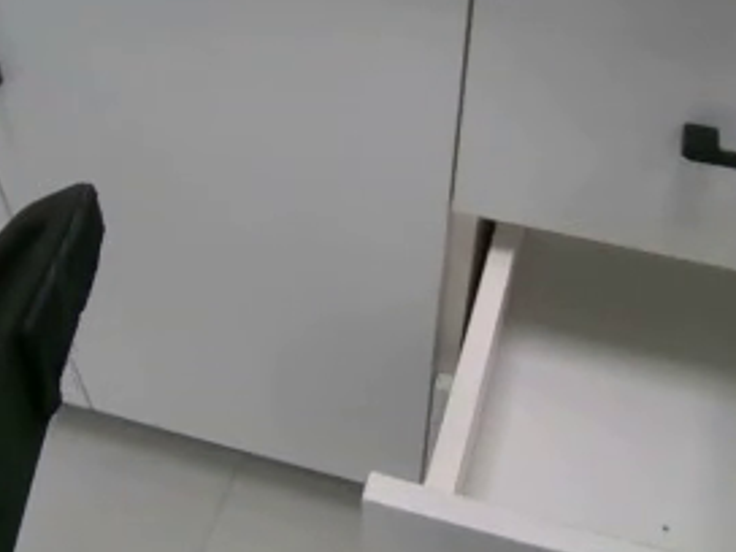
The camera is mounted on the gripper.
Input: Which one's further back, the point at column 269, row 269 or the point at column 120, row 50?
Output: The point at column 269, row 269
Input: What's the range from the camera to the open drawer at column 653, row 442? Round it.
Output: 70 cm
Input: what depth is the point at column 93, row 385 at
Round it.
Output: 93 cm
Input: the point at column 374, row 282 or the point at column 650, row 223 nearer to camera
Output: The point at column 650, row 223
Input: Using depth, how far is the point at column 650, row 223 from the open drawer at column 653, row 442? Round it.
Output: 21 cm
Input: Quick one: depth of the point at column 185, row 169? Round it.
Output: 66 cm
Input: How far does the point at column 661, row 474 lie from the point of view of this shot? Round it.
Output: 68 cm
